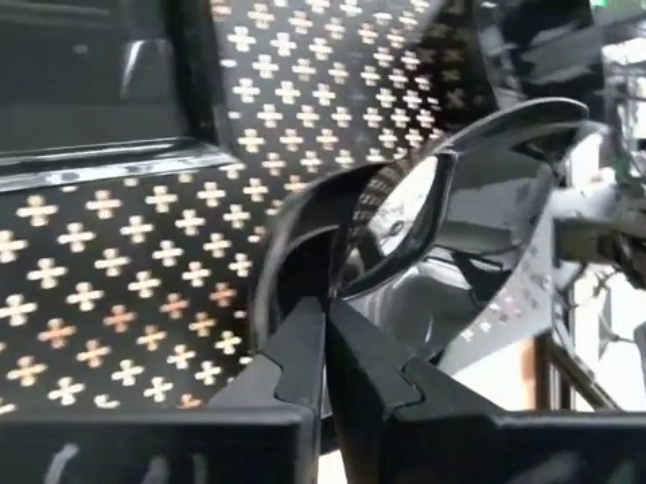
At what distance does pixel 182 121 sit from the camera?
0.370 feet

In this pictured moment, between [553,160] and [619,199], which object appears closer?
[553,160]

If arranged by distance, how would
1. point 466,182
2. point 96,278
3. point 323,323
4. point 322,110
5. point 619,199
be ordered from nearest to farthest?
point 323,323, point 96,278, point 466,182, point 322,110, point 619,199

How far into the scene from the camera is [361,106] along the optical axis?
0.559 ft

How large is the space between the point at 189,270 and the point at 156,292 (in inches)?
0.45

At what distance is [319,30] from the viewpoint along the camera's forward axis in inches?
6.13

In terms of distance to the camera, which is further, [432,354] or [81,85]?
[432,354]

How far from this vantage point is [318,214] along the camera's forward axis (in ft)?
0.398

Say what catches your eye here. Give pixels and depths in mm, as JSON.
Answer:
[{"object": "glossy black leaf-shaped mini plate", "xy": [460, 188], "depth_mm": 134}]

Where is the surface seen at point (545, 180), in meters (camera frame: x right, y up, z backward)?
(0.068, 0.019, -0.139)

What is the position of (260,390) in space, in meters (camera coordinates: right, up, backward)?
(-0.009, -0.021, -0.061)

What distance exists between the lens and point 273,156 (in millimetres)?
147

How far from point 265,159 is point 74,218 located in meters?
0.062

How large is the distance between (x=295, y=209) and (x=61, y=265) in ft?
0.206

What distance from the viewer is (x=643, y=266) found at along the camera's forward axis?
1.562ft

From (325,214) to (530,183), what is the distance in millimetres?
66

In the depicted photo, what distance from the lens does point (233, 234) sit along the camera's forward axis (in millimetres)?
138

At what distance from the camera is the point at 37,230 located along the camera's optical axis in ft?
0.339
